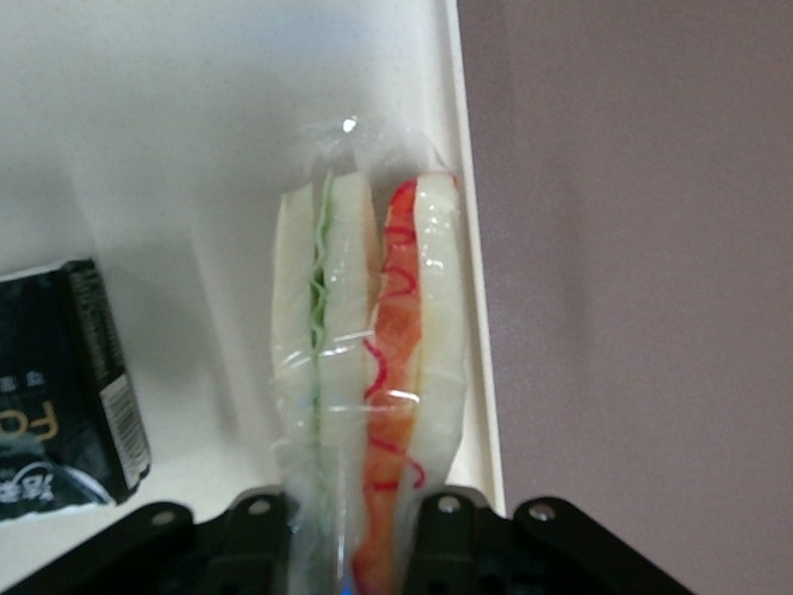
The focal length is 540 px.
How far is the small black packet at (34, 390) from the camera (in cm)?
15.7
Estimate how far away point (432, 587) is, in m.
0.077
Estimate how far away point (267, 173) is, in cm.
17.7
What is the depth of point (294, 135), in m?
0.177
